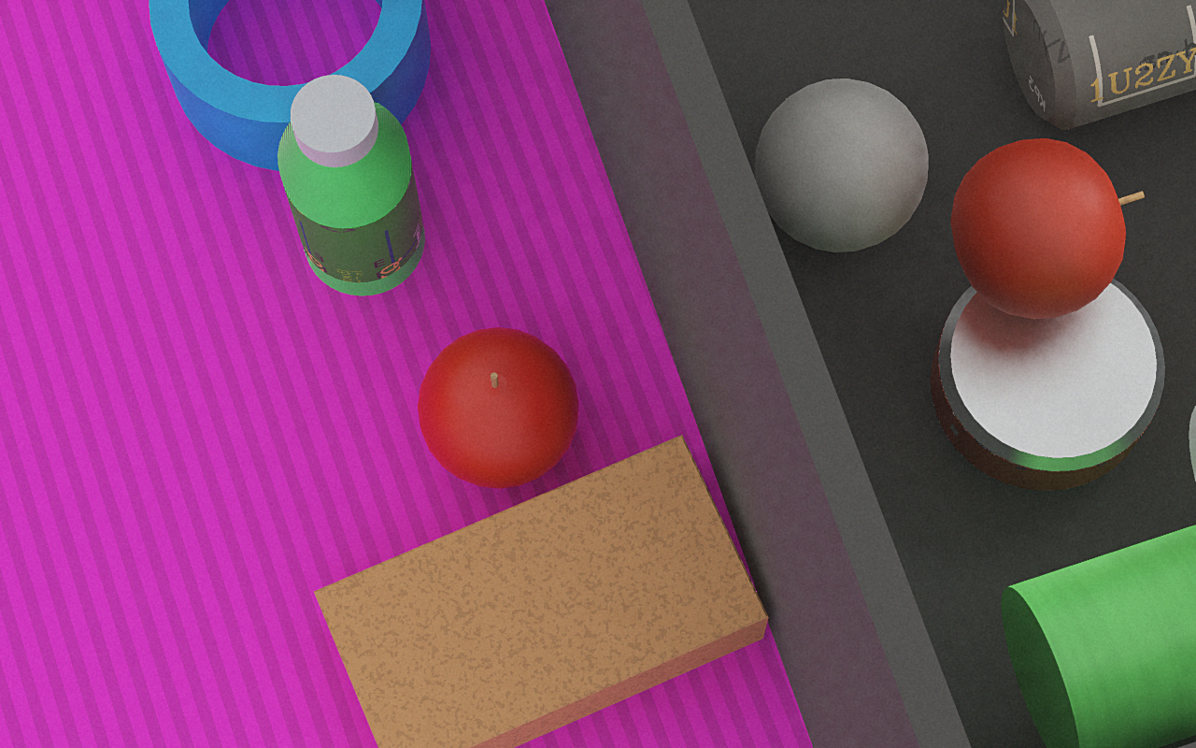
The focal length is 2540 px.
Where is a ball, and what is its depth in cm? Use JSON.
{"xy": [841, 165], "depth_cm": 94.8}
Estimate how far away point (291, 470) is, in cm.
98.1
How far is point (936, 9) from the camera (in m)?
1.038
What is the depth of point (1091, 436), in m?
0.943
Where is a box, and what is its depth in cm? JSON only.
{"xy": [546, 609], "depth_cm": 92.5}
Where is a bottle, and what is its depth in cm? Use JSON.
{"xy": [351, 187], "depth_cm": 91.5}
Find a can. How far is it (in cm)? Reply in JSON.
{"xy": [1047, 388], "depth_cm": 94.9}
